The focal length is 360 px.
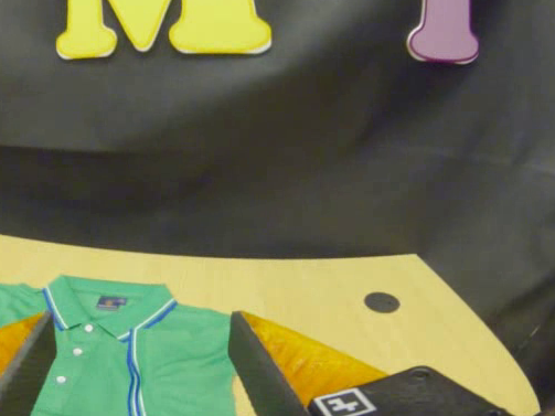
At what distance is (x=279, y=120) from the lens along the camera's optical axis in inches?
19.97

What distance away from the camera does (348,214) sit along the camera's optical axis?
59.8cm

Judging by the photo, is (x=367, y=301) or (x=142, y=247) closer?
(x=367, y=301)

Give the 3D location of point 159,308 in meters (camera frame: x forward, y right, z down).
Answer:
(0.411, -0.138, 0.146)

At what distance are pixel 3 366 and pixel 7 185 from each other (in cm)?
58.8

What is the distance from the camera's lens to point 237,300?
1.560 ft

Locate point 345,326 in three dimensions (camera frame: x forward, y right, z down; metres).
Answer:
(0.447, 0.103, 0.176)

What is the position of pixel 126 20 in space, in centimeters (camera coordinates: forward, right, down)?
(41.7, -20.2, -31.5)

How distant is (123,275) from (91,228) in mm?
150

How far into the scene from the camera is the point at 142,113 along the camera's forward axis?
47.8 centimetres

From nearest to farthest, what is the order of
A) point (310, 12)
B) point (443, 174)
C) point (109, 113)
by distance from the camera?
point (310, 12) → point (109, 113) → point (443, 174)

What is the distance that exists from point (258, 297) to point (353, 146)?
0.287 metres

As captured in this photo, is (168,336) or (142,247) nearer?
(168,336)

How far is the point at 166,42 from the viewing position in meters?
0.440

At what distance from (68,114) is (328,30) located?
0.424 m

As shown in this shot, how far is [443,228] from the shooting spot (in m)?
0.616

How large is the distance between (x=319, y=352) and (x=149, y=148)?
0.466m

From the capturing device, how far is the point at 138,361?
320 mm

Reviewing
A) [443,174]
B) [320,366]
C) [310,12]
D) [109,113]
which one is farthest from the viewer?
[443,174]

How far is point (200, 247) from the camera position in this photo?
0.604 m

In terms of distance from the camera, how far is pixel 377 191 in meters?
0.580

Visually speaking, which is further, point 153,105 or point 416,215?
point 416,215

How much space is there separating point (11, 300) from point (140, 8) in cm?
50.5
